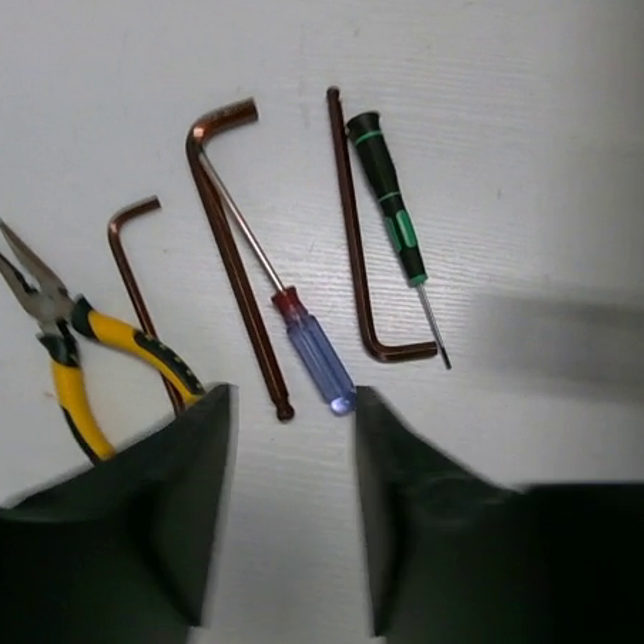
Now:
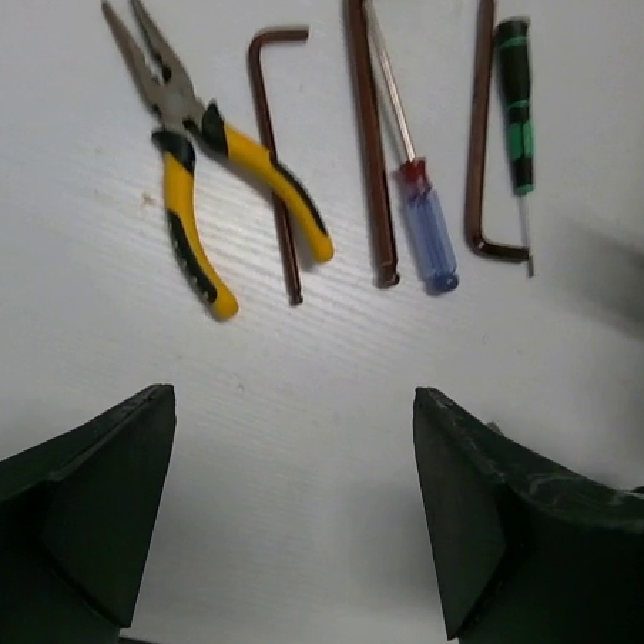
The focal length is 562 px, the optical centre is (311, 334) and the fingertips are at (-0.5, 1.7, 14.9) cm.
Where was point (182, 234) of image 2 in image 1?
[74, 427]
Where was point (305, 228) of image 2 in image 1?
[179, 390]
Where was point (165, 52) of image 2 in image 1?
[35, 264]
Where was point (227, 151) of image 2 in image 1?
[97, 338]
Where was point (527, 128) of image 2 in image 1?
[403, 218]
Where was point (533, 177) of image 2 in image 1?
[424, 264]
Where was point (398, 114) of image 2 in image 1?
[256, 250]
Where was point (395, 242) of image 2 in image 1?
[282, 376]
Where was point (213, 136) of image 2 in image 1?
[82, 328]
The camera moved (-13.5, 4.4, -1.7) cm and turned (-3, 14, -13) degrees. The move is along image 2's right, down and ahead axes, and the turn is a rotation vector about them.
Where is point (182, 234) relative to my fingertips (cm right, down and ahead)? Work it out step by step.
Match in image 1: (74, 427)
Lens distortion: small
Corrected for the turn = (74, 427) rotated by (3, -14, 13) degrees = (-122, 328)
Shift in x = -122 - 182 = -304 px
Pixels from centre = -122 - 311 = -433 px
Depth = (focal length * move right - pixels from centre * move ahead) / shift = (562 * (-13.5) - (-433) * (-1.7)) / (-304) = (-7587 - 736.1) / (-304) = -8323.1 / (-304) = 27.4 cm
Right of the camera = (x - centre x) * depth / focal length = (182 - 311) * 27.4 / 562 = -6.3 cm
Down from the camera = (y - centre y) * depth / focal length = (234 - 334) * 27.4 / 562 = -4.9 cm
Offset = (right, down, depth) - fingertips = (-6.3, -4.9, 27.4) - (-0.5, 1.7, 14.9) = (-5.8, -6.6, 12.5) cm
Would closing now pinch that exact spot? no
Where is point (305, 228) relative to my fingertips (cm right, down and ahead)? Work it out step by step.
Match in image 1: (179, 390)
Lens distortion: small
Corrected for the turn = (179, 390) rotated by (3, -14, 13) degrees = (17, 314)
Shift in x = 17 - 305 = -288 px
Pixels from centre = 17 - 311 = -294 px
Depth = (focal length * move right - pixels from centre * move ahead) / shift = (562 * (-13.5) - (-294) * (-1.7)) / (-288) = (-7587 - 499.8) / (-288) = -8086.8 / (-288) = 28.1 cm
Right of the camera = (x - centre x) * depth / focal length = (305 - 311) * 28.1 / 562 = -0.3 cm
Down from the camera = (y - centre y) * depth / focal length = (228 - 334) * 28.1 / 562 = -5.3 cm
Offset = (right, down, depth) - fingertips = (-0.3, -5.3, 28.1) - (-0.5, 1.7, 14.9) = (0.2, -7.0, 13.2) cm
Would closing now pinch that exact spot? no
